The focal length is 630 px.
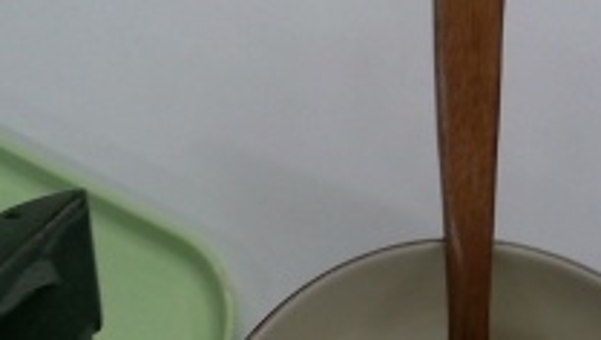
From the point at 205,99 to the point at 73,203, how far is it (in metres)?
0.17

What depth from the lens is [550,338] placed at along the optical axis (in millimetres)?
140

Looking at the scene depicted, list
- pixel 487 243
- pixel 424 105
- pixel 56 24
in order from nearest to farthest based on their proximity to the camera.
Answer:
pixel 487 243
pixel 424 105
pixel 56 24

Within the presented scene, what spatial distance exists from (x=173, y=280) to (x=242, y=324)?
28 millimetres

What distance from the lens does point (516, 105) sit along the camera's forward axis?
0.808 feet

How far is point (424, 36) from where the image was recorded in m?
0.27

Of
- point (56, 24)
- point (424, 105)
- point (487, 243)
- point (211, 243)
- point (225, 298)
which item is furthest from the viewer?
point (56, 24)

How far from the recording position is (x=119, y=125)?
24.9 cm

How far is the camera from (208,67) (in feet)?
0.86

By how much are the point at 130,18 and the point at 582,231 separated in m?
0.20

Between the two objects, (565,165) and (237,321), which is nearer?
(237,321)

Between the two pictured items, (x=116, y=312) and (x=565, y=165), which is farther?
(x=565, y=165)

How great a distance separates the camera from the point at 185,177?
235mm

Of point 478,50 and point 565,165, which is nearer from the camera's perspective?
point 478,50

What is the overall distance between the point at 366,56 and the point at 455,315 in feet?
0.49

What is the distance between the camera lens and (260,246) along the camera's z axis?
0.719ft

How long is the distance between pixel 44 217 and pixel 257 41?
0.20m

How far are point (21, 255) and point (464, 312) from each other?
9.2 centimetres

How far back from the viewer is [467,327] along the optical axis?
0.13 m

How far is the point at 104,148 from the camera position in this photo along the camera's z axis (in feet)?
0.80

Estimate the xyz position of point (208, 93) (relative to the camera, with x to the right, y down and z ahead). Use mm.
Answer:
(-37, -31, 255)

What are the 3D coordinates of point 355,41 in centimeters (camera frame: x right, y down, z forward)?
(2.4, -5.5, 26.7)

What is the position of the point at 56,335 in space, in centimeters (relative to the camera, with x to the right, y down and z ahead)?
(-3.1, 2.1, 8.1)
